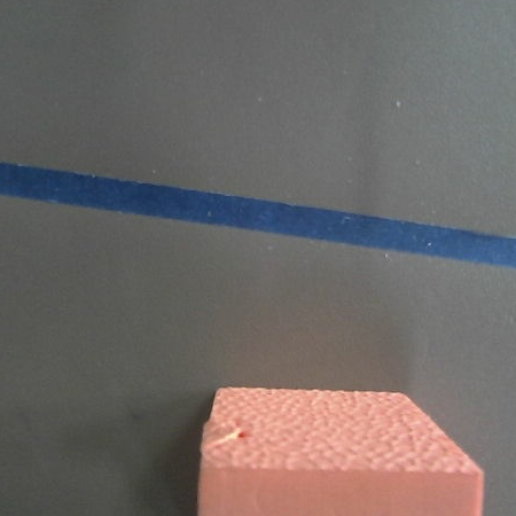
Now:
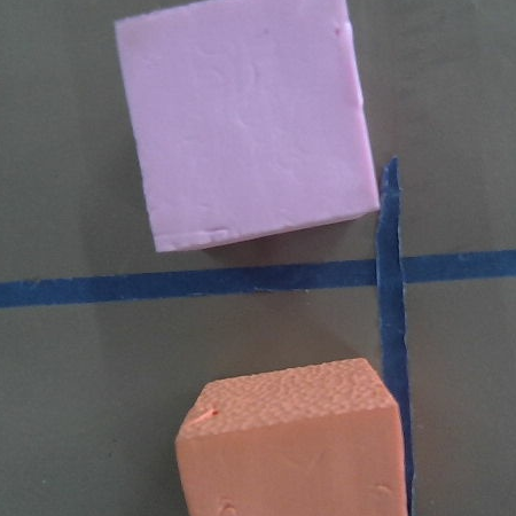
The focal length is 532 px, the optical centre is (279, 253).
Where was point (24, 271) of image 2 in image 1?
out of view
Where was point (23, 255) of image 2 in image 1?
out of view
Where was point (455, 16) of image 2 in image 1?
out of view
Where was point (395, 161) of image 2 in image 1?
out of view
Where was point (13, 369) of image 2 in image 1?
out of view
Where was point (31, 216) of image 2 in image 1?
out of view
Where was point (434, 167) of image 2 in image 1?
out of view
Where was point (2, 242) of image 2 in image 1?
out of view
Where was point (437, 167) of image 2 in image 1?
out of view
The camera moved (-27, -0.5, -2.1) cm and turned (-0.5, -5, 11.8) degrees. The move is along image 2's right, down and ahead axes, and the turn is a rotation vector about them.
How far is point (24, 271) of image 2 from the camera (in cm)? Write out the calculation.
Same point in image 1: out of view, so can't triangulate
Estimated depth ≈ 19.8 cm
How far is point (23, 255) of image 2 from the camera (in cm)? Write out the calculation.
Same point in image 1: out of view, so can't triangulate
Estimated depth ≈ 19.8 cm
